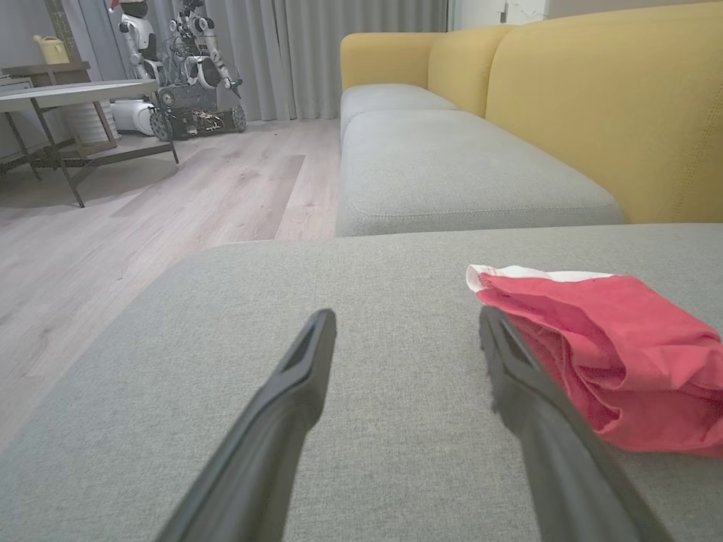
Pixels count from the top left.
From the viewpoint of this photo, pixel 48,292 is 1155 millimetres away.
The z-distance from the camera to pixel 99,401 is 295 millimetres.
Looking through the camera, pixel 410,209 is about 664 millimetres away.
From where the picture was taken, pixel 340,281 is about 394 millimetres away.
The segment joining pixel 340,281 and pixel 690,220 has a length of 678 millimetres.
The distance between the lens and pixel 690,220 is 610 millimetres.
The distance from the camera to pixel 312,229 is 1417 millimetres.
